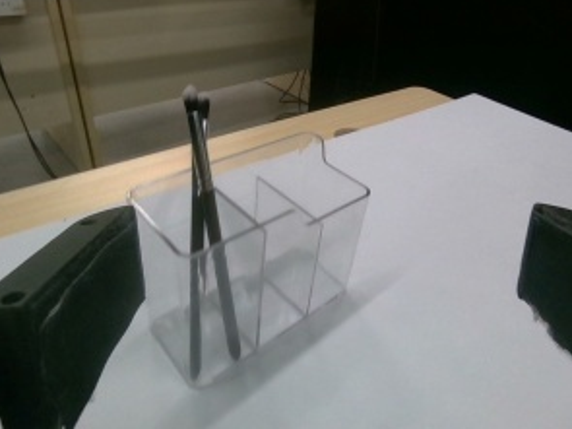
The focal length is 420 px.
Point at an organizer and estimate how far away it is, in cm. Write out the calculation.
Pixel: (282, 183)
Opposite edges: (225, 157), (283, 330)
Apparent span = √((283 − 225)² + (330 − 157)²) = 182 px
Actual span ≈ 11.0 cm
Distance from the camera = focal length × actual span ÷ apparent span = 420 × 11.0 ÷ 182 = 25.4 cm
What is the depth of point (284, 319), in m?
0.25
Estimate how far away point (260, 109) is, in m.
2.15
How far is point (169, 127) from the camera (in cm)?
186.7
